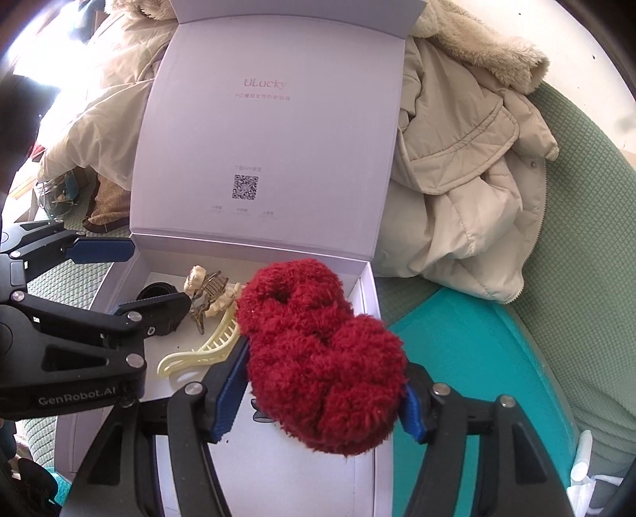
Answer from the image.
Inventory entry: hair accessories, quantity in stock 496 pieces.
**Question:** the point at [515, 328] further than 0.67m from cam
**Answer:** No.

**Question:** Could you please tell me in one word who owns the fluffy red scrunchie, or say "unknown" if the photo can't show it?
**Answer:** Unknown

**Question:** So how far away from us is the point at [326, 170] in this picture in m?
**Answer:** From the viewpoint of this photo, the point at [326, 170] is 0.178m away.

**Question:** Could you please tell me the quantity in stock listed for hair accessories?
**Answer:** The listed quantity in stock is 496 pieces.

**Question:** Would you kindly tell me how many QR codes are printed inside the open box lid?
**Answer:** There is one QR code printed inside the lid.

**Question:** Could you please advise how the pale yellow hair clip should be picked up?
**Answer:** Please grip it gently around its sturdy body so that its thin plastic teeth don't bend or snap.

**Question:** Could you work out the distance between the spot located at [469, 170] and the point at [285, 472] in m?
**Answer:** A straight line from the spot located at [469, 170] to the point at [285, 472] would be 0.340m long.

